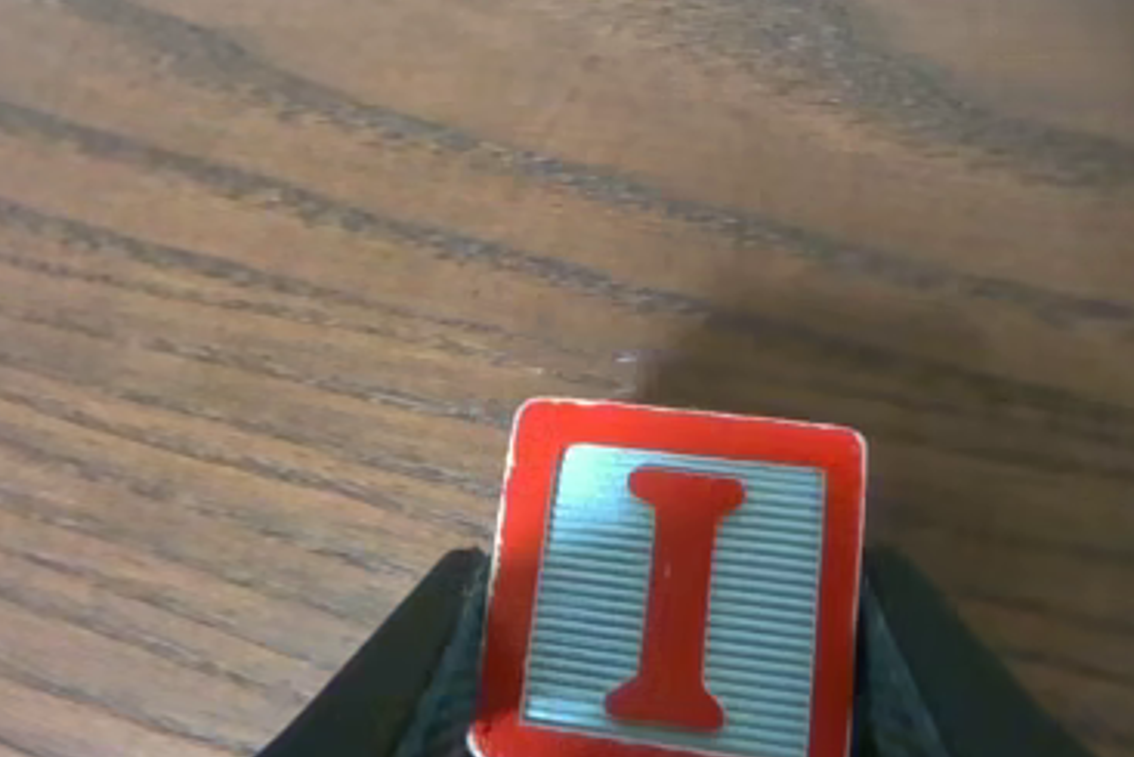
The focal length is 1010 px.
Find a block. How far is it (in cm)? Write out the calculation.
Pixel: (678, 523)
Opposite edges: (493, 585), (852, 625)
Apparent size = sqrt((852 - 493)^2 + (625 - 585)^2) = 361 px
Physical size: about 2.9 cm
Depth = focal length * physical size / apparent size = 1010 * 2.9 / 361 = 8.1 cm
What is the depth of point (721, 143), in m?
0.125
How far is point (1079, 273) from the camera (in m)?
0.111
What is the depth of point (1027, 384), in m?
0.109
